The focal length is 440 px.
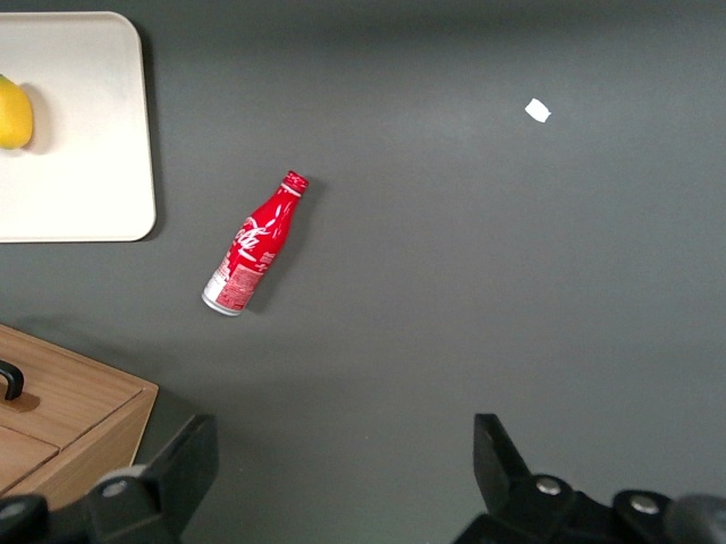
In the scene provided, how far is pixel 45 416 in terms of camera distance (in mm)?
449

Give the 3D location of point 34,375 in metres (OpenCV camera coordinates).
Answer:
(-0.387, 0.120, 0.502)

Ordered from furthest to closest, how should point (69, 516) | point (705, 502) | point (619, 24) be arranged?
point (619, 24), point (705, 502), point (69, 516)

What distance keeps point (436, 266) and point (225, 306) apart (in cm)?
26.3

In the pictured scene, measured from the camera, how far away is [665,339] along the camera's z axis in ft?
1.86

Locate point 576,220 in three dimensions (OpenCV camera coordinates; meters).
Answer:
(0.262, -0.066, 0.546)

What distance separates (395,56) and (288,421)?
0.49m

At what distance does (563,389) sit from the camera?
1.898ft

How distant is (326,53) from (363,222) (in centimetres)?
20.7

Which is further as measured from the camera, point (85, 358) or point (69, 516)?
point (85, 358)

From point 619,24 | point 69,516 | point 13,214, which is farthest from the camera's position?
point 13,214

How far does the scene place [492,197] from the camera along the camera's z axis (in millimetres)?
543

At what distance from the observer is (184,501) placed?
116 millimetres

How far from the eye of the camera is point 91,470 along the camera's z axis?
0.46 meters

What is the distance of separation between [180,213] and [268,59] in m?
0.22

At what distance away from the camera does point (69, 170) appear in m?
0.54

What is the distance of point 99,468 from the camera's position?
47.6cm

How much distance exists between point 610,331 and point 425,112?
368 mm

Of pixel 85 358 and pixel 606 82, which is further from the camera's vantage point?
pixel 85 358

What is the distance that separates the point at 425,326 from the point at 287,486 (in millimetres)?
296

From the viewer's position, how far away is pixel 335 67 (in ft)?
1.72

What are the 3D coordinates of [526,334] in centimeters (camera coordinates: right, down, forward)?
(20.6, 8.1, 56.8)

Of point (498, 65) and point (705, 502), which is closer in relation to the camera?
point (705, 502)
